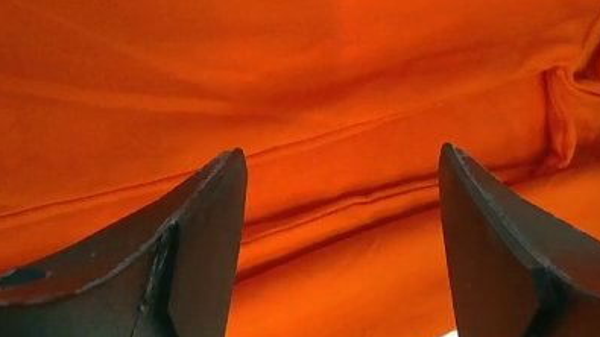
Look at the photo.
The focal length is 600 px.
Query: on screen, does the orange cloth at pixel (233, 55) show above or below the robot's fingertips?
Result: Above
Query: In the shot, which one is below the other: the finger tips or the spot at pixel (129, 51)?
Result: The finger tips
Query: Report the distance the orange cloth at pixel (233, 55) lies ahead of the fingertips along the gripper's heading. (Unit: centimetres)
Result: 5.7 centimetres
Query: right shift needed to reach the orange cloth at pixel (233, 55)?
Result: No
